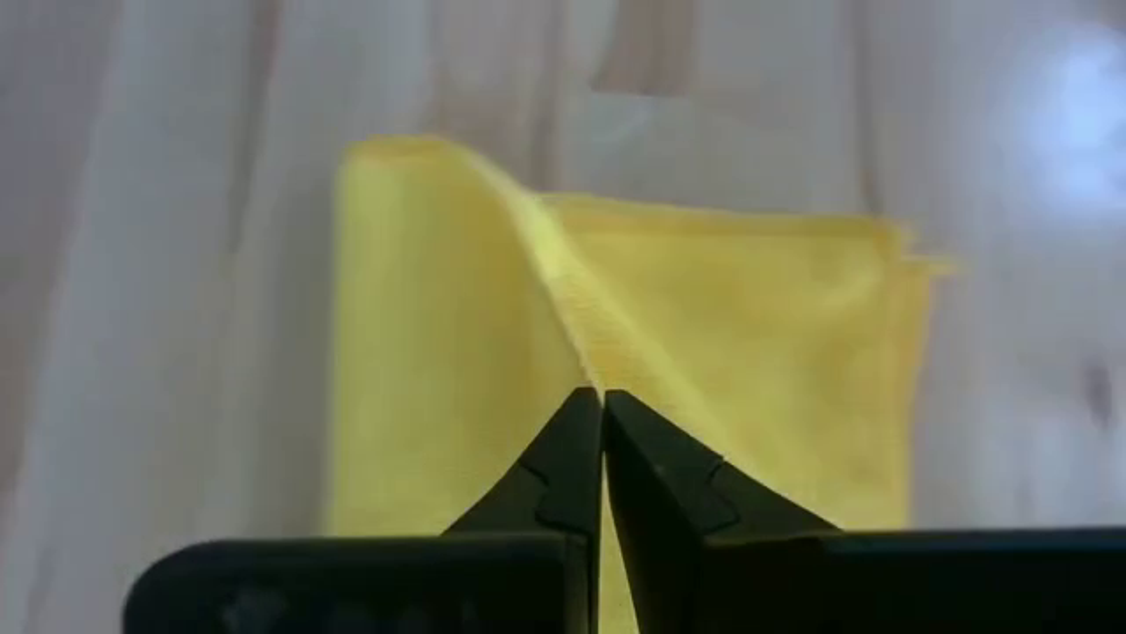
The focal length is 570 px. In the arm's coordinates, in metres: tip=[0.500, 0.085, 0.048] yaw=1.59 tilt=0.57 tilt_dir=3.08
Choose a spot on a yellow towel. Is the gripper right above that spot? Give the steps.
Yellow towel: at (518, 293)
Going straight down, the gripper lands at: (588, 420)
Error right in the image ≈ -0.019 m
Error up in the image ≈ 0.035 m
Image right, in the arm's axes = (cos(yaw), sin(yaw)) = (cos(1.59), sin(1.59)) = (-0.019, 1.000)
Image up, in the arm's axes = (-sin(yaw), cos(yaw)) = (-1.000, -0.019)
Move = error right * image right + error up * image up = -0.019 * (-0.019, 1.000) + 0.035 * (-1.000, -0.019) = (-0.035, -0.020) m
Goal = tip + move = (0.500, 0.085) + (-0.035, -0.020) = (0.465, 0.065) m
Distance to move = sqrt((-0.035)^2 + (-0.020)^2) = 0.040 m
Lined up (within 0.02 m)? 0.040 >= 0.02, so no
